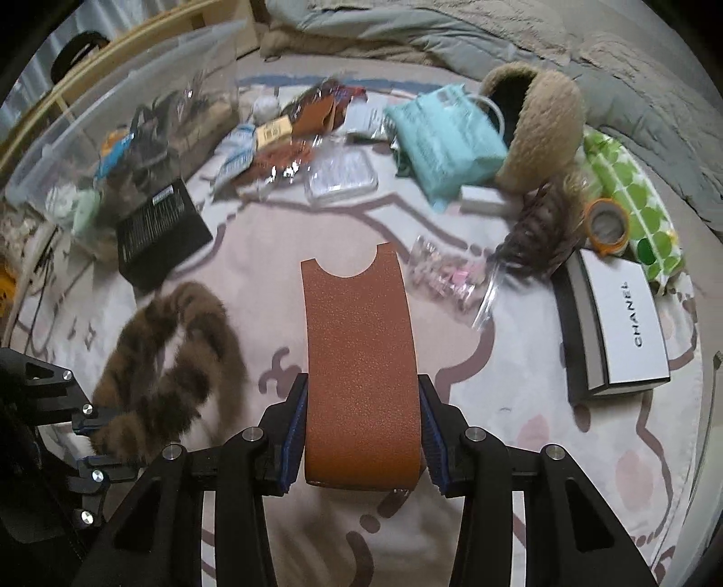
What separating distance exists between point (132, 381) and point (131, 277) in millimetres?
106

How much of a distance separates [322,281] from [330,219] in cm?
14.8

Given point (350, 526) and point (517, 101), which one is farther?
point (517, 101)

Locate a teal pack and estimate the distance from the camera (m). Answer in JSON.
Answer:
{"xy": [445, 140], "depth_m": 0.232}

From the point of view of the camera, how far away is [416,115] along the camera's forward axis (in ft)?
0.80

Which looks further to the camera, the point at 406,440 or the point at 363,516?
the point at 363,516

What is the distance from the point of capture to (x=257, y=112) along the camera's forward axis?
1.035 feet

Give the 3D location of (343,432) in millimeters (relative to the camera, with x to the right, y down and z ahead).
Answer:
(-8, 46, 98)

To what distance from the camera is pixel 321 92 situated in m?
0.32

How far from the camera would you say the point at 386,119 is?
29.0cm

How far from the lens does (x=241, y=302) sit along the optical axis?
8.58 inches

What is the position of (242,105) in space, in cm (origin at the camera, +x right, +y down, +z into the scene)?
(-22.1, -37.3, 36.9)

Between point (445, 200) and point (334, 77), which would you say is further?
point (334, 77)

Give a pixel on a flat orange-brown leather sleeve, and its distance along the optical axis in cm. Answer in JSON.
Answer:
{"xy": [359, 361], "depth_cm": 11.1}

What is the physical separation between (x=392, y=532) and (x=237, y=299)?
0.21 metres

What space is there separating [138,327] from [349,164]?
0.27m

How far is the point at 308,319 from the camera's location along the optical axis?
118mm

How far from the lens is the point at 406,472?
93 mm

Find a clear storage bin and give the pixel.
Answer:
[113,149]

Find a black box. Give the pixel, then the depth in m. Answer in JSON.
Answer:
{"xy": [160, 230], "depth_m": 0.208}

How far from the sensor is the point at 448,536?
13.4 centimetres
